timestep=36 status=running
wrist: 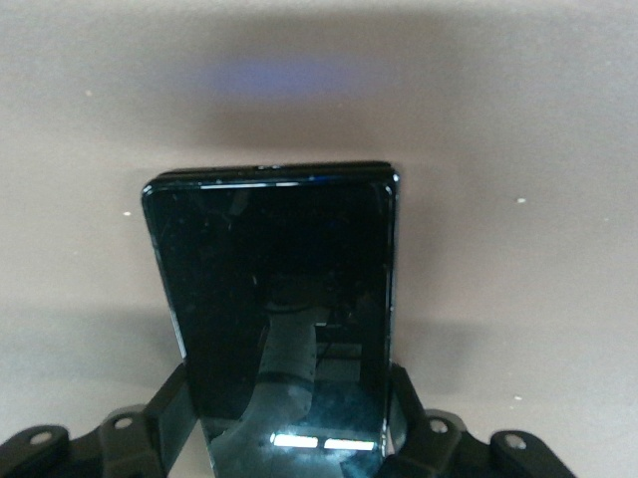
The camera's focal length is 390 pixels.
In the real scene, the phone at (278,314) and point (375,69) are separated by 7.4 centimetres, point to point.
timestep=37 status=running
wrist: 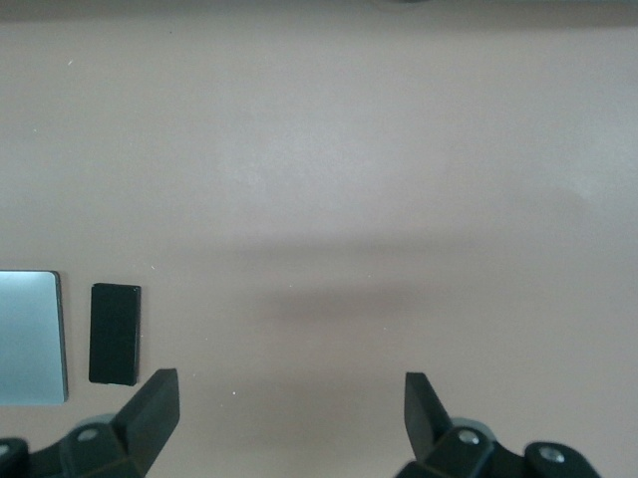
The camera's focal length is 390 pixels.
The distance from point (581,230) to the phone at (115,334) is 72.8 centimetres.
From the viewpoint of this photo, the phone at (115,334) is 58.5 centimetres away.
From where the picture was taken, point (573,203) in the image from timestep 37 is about 57.9 centimetres away.
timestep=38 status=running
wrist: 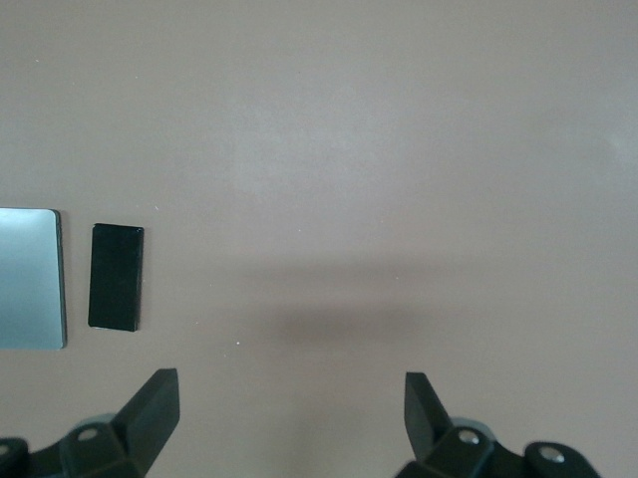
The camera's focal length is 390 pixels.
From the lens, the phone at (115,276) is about 56.4 centimetres away.
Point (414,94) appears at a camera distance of 54.0 centimetres.
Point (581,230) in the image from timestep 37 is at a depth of 58.4 centimetres.
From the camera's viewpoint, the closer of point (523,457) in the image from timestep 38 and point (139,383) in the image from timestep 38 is point (523,457) in the image from timestep 38.
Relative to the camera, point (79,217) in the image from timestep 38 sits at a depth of 56.2 centimetres.
